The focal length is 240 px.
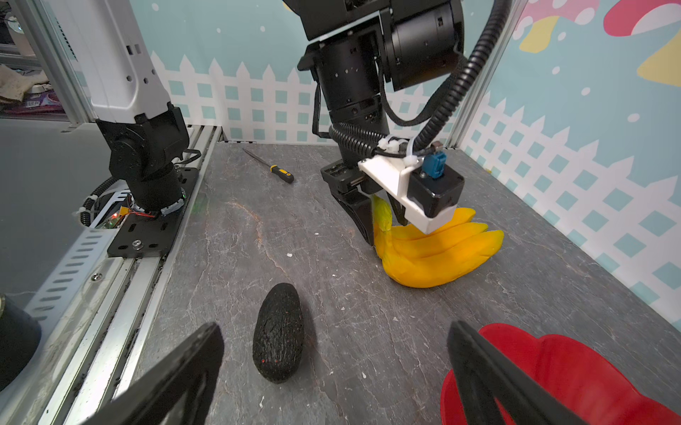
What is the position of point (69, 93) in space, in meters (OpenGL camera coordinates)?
(-0.575, 0.222, -0.514)

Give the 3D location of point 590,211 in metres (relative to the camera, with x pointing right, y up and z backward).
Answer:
(0.514, -0.016, -0.477)

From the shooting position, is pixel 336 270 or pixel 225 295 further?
pixel 336 270

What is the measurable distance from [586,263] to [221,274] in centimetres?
61.5

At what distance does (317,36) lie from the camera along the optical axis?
19.6 cm

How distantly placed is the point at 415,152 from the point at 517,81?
65.6cm

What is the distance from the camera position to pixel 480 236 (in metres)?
0.348

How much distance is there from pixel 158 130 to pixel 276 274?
0.229m

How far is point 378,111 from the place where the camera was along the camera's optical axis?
0.233 m

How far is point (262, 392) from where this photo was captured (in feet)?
0.754

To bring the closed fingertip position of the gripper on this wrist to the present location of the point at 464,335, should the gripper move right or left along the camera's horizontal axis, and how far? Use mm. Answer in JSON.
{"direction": "right", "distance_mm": 47}

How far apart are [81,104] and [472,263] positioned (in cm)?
84.0

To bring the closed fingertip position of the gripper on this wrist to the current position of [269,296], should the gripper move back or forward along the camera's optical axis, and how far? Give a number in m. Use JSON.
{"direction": "forward", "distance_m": 0.166}

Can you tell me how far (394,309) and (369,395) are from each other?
0.099m

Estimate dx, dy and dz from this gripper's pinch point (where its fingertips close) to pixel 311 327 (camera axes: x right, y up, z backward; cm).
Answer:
(-2.7, -8.8, -18.7)

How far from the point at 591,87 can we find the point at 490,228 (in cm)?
33.5

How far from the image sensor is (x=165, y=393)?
0.213 feet

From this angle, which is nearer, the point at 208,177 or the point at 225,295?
the point at 225,295

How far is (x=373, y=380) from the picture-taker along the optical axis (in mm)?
249

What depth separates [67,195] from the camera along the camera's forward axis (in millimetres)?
379

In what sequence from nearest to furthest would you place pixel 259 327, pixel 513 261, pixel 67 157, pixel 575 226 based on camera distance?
pixel 259 327
pixel 513 261
pixel 67 157
pixel 575 226

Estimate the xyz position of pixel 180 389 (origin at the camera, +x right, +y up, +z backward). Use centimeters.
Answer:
(-4.6, -5.3, -7.1)

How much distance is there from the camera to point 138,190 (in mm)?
330

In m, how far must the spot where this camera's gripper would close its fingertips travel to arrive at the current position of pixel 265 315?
0.171

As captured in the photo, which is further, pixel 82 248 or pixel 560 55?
pixel 560 55

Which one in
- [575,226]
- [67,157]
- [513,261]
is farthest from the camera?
[575,226]

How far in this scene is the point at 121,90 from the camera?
0.259 meters
